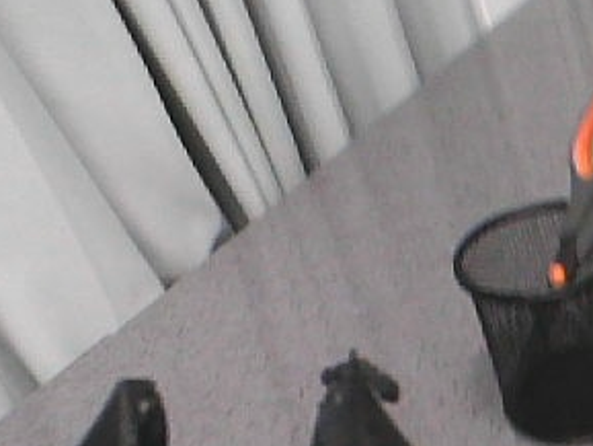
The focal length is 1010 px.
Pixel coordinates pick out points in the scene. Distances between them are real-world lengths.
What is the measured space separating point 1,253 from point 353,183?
314 mm

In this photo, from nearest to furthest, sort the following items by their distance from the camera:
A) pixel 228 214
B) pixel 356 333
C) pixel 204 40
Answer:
pixel 356 333 → pixel 204 40 → pixel 228 214

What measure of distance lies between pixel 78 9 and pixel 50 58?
45 millimetres

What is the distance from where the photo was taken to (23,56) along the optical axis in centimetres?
75.6

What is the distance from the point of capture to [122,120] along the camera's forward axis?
0.828 metres

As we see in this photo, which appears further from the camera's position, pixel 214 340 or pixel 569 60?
pixel 569 60

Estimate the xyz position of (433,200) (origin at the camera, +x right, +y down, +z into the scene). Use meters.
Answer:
(0.110, -0.018, 0.817)

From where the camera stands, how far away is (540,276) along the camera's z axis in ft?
1.893

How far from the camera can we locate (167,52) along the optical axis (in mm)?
835

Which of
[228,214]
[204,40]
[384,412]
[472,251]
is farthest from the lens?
[228,214]

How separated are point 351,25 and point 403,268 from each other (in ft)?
1.121

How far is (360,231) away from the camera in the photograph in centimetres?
81.4

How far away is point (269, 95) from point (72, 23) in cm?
21.8

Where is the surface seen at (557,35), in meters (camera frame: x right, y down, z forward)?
(0.261, -0.188, 1.024)

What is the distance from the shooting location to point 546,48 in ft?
3.310

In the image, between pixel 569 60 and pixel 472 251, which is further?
pixel 569 60

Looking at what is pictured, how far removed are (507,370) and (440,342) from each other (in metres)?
0.109

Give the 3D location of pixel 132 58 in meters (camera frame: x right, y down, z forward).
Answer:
(-0.135, -0.135, 0.822)

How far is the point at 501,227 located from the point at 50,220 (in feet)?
1.129

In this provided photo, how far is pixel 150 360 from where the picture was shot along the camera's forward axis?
2.442ft

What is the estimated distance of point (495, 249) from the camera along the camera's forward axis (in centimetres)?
57.0

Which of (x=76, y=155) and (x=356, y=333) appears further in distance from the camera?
(x=76, y=155)

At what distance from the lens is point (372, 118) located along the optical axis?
1.041 meters
